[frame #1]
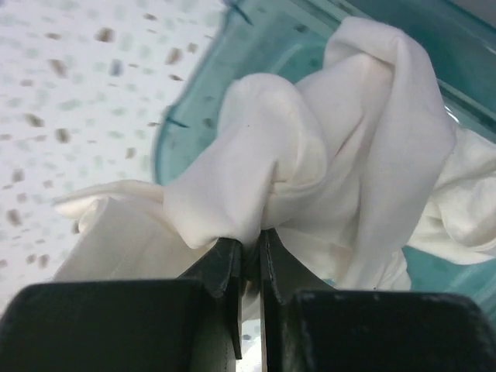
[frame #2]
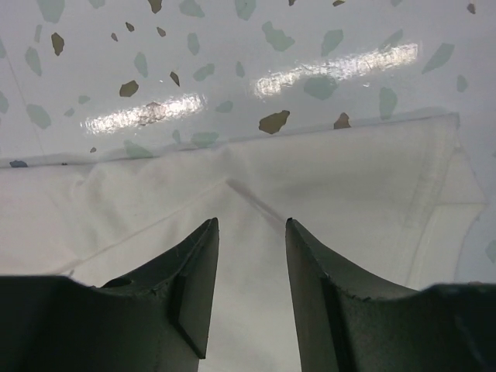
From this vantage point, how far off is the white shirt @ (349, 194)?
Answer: Maybe 18.5 cm.
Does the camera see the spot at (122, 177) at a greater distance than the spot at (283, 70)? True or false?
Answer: True
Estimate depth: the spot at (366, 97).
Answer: Around 16.8 cm.
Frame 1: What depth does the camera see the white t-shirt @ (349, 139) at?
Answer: 14.8 cm from the camera.
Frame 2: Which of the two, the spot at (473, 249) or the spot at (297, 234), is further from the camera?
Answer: The spot at (473, 249), I'd say.
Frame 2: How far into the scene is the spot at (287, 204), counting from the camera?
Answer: Depth: 19.3 cm.
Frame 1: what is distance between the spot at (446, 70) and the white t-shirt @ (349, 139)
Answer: Close to 17.0 cm.
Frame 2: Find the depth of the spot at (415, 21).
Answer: It's about 15.5 cm away.
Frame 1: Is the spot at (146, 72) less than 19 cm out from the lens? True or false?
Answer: False
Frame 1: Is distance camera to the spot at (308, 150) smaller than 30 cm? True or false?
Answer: True
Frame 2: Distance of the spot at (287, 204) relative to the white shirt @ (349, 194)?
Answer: Approximately 3.8 cm.
